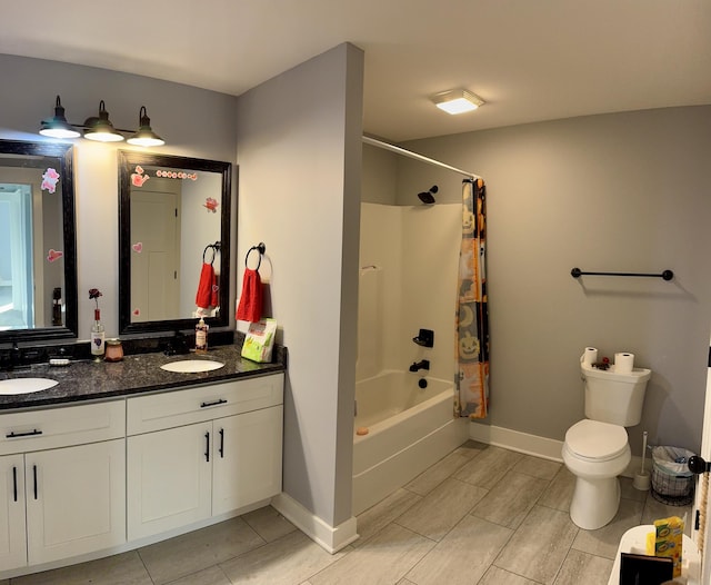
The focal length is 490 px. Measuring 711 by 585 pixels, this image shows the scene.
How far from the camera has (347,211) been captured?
2318mm

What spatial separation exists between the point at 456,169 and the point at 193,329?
2.12 meters

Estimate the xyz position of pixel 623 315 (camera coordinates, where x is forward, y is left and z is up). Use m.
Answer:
(3.24, -1.76, -0.15)

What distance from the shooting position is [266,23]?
2.05 metres

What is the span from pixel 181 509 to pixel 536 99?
301 centimetres

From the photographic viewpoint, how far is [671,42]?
213 cm

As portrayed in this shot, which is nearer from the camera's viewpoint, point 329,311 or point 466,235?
point 329,311

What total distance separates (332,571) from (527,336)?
2.16m

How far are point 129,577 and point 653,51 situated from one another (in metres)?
3.31

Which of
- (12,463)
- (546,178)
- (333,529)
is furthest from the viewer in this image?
(546,178)

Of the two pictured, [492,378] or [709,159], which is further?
[492,378]

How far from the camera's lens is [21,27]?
2117 millimetres

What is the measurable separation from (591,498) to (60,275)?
121 inches

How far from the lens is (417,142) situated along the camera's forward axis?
4.12 meters

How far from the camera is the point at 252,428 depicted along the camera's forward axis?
8.52ft

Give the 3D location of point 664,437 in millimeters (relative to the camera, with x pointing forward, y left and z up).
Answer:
(3135, -1967, -922)

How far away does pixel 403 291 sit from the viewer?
4.18 meters

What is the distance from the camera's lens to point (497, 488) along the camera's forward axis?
310 centimetres

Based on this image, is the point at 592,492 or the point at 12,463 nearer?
the point at 12,463

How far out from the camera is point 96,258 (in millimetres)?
2689

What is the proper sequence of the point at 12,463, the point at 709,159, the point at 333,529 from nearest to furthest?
the point at 12,463
the point at 333,529
the point at 709,159

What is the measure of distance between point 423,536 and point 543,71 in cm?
247

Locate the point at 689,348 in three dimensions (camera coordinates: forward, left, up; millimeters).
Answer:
(3033, -2054, -345)
